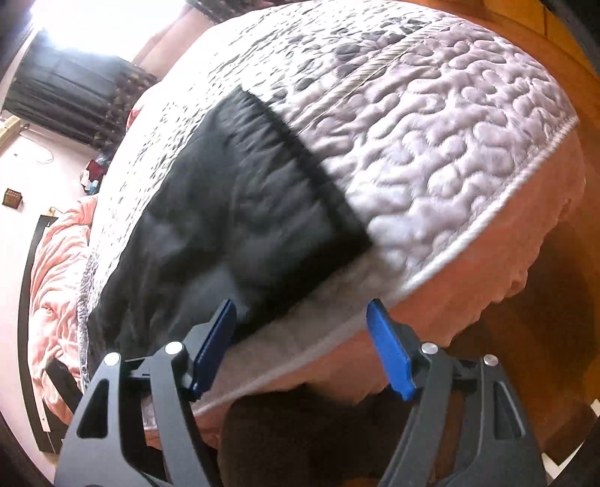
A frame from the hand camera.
range to the quilted grey cover at pixel 431,142 - 118 millimeters.
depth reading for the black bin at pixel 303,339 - Not in this picture.
the surface at 438,114 camera range - 117 millimeters.
